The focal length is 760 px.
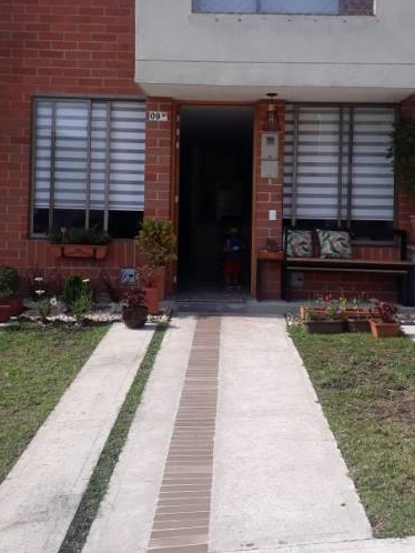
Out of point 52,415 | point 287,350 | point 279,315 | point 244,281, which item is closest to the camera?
point 52,415

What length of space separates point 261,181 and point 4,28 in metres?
4.03

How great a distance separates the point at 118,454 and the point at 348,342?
3.41m

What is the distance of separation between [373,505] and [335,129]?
679 centimetres

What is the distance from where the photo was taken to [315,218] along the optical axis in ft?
33.8

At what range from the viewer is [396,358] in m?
7.27

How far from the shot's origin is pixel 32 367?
7403 millimetres

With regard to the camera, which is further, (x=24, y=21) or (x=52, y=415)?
(x=24, y=21)

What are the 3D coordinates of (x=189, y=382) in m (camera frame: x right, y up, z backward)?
(-0.16, -0.92, -6.78)

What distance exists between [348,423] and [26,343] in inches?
159

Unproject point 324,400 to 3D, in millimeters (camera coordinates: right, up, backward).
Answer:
(926, -970, -6089)

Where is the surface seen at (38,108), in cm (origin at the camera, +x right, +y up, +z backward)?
(-230, 228, -1017)

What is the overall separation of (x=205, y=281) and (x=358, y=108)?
156 inches

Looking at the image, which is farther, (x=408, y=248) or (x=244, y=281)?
(x=244, y=281)

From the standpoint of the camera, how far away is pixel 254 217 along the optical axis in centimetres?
1015

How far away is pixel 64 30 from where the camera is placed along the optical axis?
9.98 metres

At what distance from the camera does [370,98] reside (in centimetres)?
973

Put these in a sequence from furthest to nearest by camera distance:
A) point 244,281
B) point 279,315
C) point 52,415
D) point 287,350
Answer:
point 244,281 → point 279,315 → point 287,350 → point 52,415

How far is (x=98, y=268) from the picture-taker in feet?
33.5

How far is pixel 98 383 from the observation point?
680cm

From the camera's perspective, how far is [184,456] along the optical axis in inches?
202

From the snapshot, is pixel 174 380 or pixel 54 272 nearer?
pixel 174 380

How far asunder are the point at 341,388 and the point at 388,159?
4642 mm
